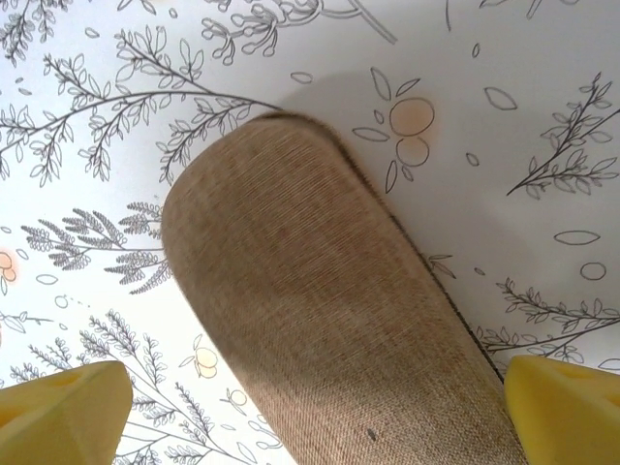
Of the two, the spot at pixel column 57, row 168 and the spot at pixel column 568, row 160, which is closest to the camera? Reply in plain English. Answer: Between the spot at pixel column 57, row 168 and the spot at pixel column 568, row 160, the lens is nearest to the spot at pixel column 568, row 160.
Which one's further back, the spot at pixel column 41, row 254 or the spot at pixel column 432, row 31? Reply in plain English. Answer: Between the spot at pixel column 41, row 254 and the spot at pixel column 432, row 31, the more distant from the lens is the spot at pixel column 41, row 254.
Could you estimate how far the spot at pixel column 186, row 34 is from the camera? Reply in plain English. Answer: The depth of the spot at pixel column 186, row 34 is 12.1 centimeters.
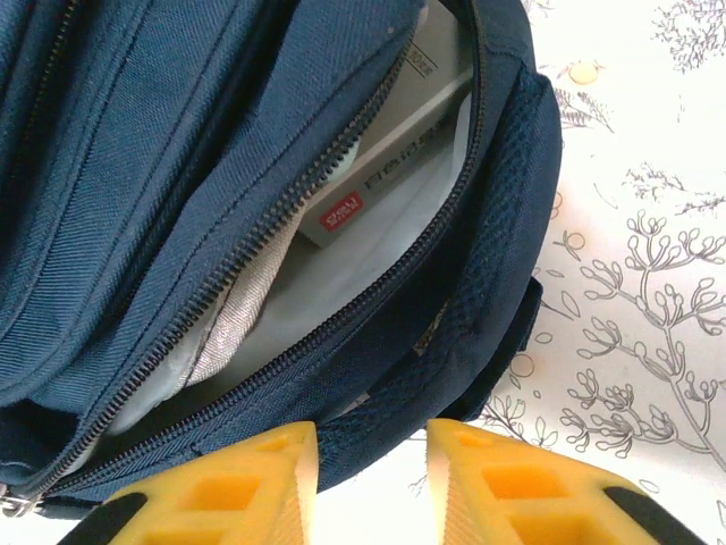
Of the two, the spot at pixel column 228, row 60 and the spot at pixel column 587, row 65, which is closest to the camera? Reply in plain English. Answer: Between the spot at pixel column 228, row 60 and the spot at pixel column 587, row 65, the lens is nearest to the spot at pixel column 228, row 60.
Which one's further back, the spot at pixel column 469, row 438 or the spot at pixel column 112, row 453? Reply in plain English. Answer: Between the spot at pixel column 469, row 438 and the spot at pixel column 112, row 453, the more distant from the lens is the spot at pixel column 112, row 453.
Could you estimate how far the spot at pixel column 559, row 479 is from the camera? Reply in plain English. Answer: The depth of the spot at pixel column 559, row 479 is 6.6 centimeters.
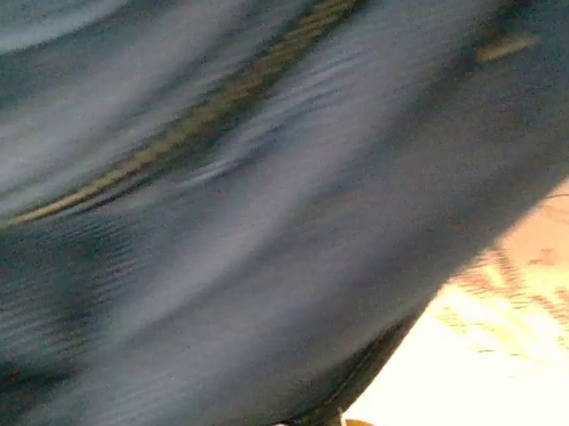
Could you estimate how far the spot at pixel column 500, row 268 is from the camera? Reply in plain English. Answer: The depth of the spot at pixel column 500, row 268 is 14.8 centimeters.
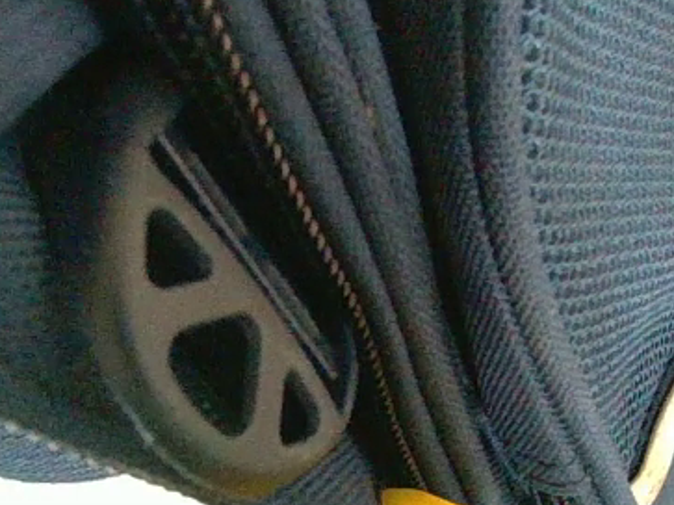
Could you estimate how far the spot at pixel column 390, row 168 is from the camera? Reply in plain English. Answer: The depth of the spot at pixel column 390, row 168 is 7.9 centimeters.
